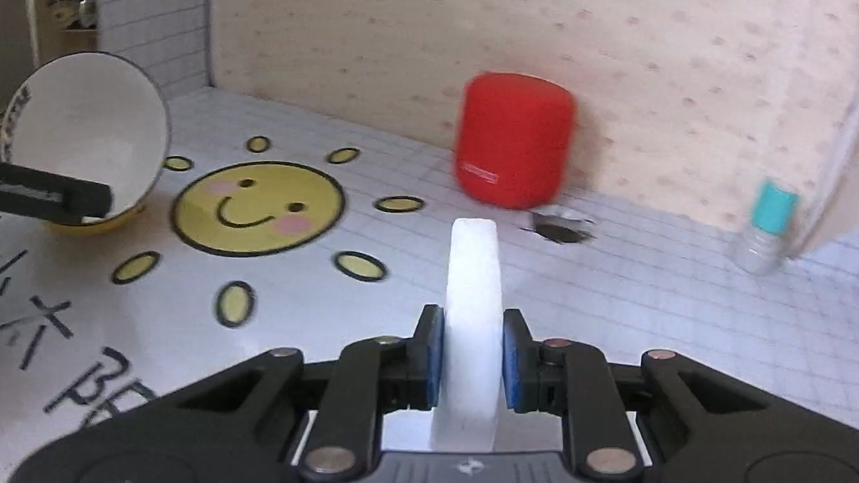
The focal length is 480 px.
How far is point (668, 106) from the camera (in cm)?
32.4
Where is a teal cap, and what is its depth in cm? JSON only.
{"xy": [766, 227], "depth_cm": 28.1}
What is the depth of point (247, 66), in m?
0.457
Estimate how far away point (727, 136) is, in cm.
31.3
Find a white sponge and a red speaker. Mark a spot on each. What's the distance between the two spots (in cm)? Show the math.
White sponge: at (472, 307), depth ≈ 13.0 cm
Red speaker: at (513, 149), depth ≈ 30.7 cm
Offset in the image plane ≈ 7.0 cm
Depth offset = 30.7 − 13.0 = 17.7 cm
Total distance = √(offset in the image plane² + depth offset²) = √(7.0² + 17.7²) = 19.0 cm
